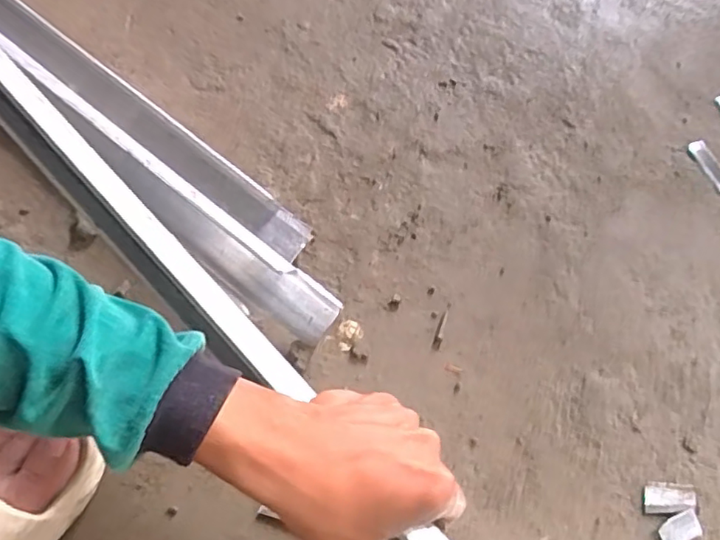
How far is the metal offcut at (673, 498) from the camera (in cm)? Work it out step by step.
Edges: (642, 498), (696, 498)
Physical span ≈ 4.0 cm
Span in pixels = 696 − 642 = 54 px
Focal length ≈ 570 px
Depth = focal length × physical span ÷ span in pixels = 570 × 4.0 ÷ 54 = 42.2 cm
